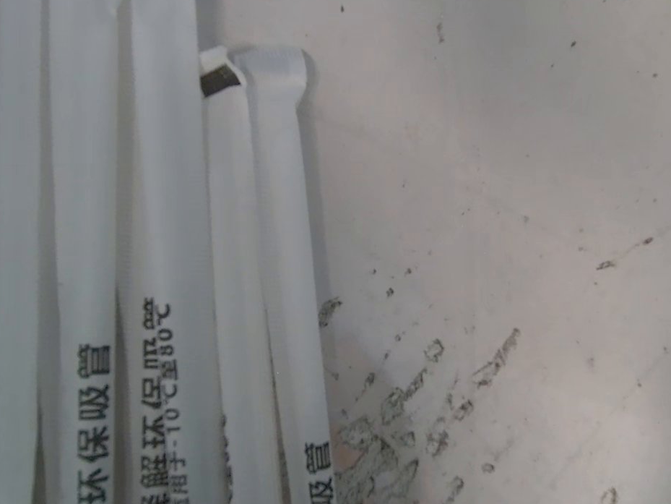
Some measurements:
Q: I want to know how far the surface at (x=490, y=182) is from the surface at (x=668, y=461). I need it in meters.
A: about 0.081 m
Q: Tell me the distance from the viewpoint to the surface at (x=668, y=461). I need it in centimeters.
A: about 11.3 cm
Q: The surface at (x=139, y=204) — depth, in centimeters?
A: about 11.0 cm
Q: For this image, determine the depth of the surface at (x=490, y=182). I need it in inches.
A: about 4.6 in
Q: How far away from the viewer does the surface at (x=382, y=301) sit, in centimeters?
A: about 11.3 cm
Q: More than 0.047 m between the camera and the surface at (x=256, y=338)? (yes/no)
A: yes
